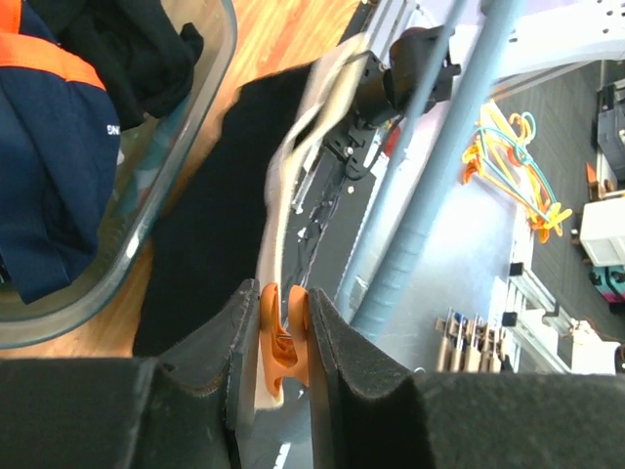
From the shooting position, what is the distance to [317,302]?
12.0 cm

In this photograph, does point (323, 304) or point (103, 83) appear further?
point (103, 83)

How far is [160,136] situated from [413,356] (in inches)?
17.78

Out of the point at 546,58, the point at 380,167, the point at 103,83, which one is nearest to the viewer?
the point at 103,83

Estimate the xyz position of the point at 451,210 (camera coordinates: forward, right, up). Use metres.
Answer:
(0.743, 0.238, 0.041)

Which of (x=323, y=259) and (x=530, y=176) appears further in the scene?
(x=530, y=176)

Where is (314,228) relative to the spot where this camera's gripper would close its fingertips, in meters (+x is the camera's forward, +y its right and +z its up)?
(0.374, 0.012, 0.028)

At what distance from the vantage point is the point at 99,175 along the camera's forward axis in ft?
0.888

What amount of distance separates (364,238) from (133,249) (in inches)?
13.73

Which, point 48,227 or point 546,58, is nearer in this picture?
point 48,227

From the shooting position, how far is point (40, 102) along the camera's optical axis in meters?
0.240

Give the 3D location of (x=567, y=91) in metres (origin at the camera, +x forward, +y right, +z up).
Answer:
(4.229, 2.469, 1.388)

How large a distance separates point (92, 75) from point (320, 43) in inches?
15.12

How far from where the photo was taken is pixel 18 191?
0.248 meters

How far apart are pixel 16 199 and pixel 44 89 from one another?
2.76 inches

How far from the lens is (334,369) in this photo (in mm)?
74

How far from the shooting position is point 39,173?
0.251m

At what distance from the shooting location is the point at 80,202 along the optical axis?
0.258m

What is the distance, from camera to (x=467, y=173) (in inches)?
31.13

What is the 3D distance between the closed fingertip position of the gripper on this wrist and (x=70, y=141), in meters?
0.189

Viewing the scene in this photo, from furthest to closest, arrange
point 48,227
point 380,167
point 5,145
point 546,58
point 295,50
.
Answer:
point 380,167, point 295,50, point 546,58, point 48,227, point 5,145

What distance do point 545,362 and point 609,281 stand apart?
146.79 inches

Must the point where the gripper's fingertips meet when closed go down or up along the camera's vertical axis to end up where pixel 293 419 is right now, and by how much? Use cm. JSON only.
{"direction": "down", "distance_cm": 17.9}

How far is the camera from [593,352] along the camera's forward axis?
0.934 m

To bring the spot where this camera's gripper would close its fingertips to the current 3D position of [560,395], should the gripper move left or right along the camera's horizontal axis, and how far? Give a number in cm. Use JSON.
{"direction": "right", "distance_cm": 3.0}

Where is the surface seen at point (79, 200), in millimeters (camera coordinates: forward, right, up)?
(257, -148, 21)
